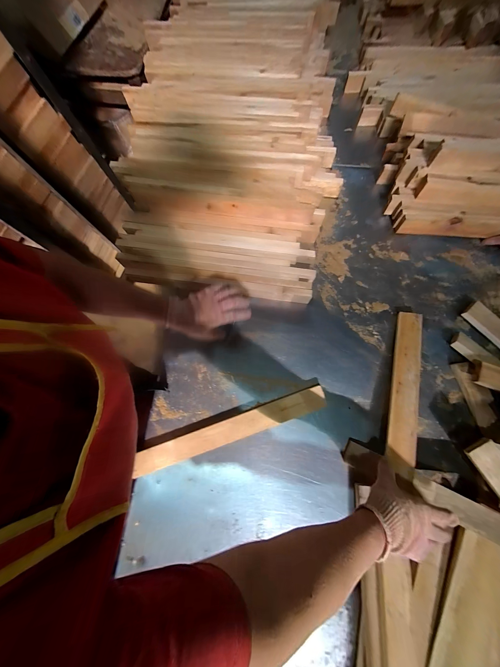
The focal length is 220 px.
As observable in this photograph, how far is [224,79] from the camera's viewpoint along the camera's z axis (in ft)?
2.364

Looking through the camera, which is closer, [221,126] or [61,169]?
[221,126]

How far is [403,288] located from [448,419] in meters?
0.348

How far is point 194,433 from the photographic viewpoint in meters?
0.507

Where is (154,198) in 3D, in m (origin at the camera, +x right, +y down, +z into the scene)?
(-0.268, -0.379, 0.609)

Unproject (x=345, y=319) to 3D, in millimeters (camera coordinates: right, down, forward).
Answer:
(257, -38, 588)

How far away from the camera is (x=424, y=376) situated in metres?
0.548

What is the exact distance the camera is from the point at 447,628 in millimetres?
394

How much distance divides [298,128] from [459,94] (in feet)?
2.036

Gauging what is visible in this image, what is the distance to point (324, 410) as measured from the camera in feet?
1.748

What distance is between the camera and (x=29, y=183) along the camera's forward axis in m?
0.783

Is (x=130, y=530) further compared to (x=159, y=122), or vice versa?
(x=159, y=122)

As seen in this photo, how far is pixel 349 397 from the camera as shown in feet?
1.760

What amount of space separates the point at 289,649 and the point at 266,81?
1.223 metres

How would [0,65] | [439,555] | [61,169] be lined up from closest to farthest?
[439,555] < [0,65] < [61,169]

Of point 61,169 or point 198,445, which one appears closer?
point 198,445

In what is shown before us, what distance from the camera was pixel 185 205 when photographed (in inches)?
23.95

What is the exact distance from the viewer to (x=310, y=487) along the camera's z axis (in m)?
0.498

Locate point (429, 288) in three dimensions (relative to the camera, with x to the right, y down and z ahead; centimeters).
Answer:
(49.9, -12.6, 60.6)

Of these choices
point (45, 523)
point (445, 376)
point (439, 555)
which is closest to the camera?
point (45, 523)

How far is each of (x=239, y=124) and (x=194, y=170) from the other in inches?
8.59

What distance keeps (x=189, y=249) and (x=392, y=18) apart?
3.911ft

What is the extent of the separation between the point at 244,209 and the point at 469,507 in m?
0.815
